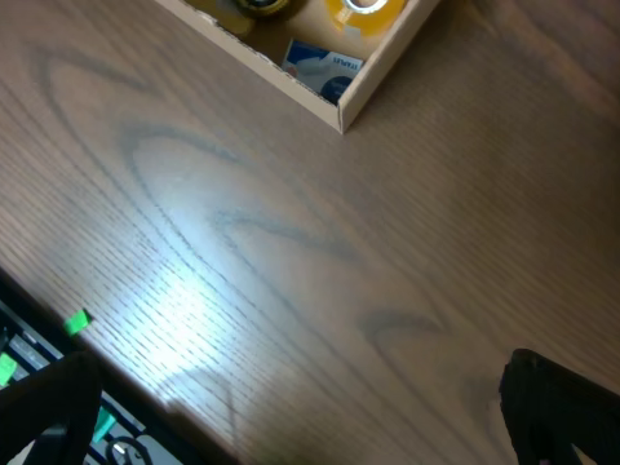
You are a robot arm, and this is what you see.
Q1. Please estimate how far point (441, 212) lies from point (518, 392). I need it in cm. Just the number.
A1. 22.6

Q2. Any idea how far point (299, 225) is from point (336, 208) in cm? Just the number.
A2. 3.1

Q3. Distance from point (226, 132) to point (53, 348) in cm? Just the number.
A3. 21.8

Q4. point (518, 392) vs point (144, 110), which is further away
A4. point (144, 110)

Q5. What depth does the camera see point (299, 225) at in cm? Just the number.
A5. 31.5

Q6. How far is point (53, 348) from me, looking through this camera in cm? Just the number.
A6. 32.2

